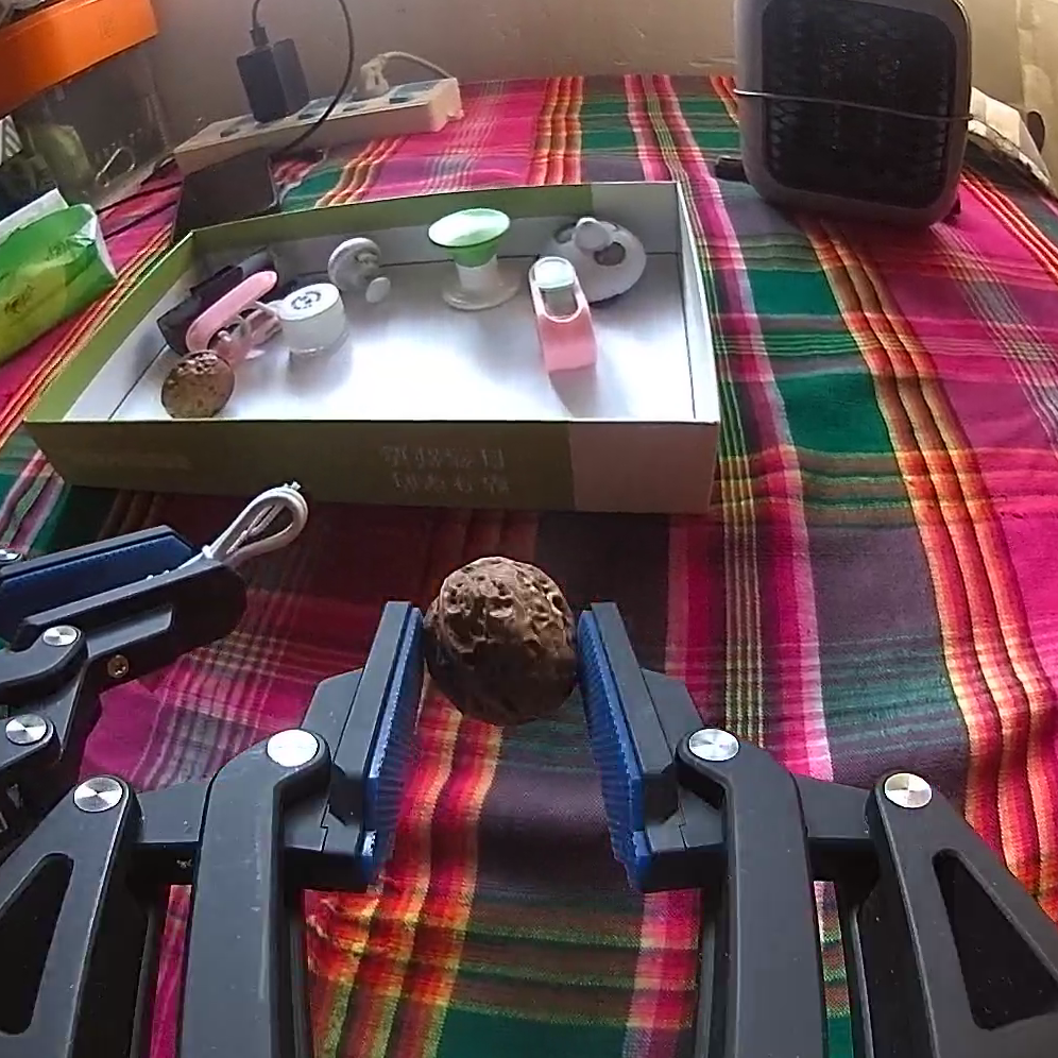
Which side edge of the image is the plaid cloth near [990, 552] close to, right or left?
right
Is it wrong to say that the walnut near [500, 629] sits right of the grey heater from the camera's point of view?
yes
A shout from the camera bounces off each object. Which of the walnut or the grey heater sends its echo back quicker?
the walnut
If the camera swivels sideways, in which direction, left or right, does the grey heater get centred before it is lost?
right
Rebuilding this photo as paper cutout layers, should the walnut be placed in front of the grey heater?
yes
